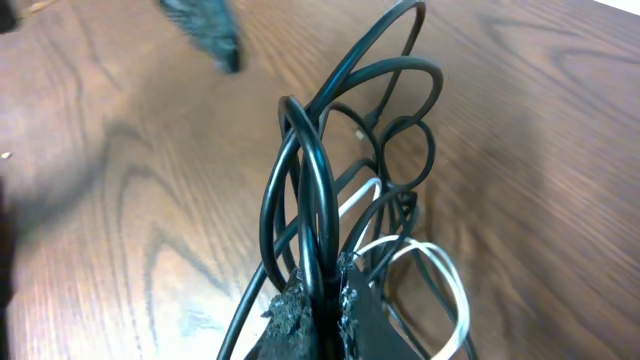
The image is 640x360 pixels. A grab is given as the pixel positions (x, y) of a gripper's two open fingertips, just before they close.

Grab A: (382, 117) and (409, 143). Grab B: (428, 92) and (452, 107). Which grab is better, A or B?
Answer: A

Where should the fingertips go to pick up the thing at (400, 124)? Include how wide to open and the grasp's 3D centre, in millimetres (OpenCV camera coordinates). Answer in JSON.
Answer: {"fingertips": [[383, 111], [422, 143]], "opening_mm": 60, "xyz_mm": [90, -54, 343]}

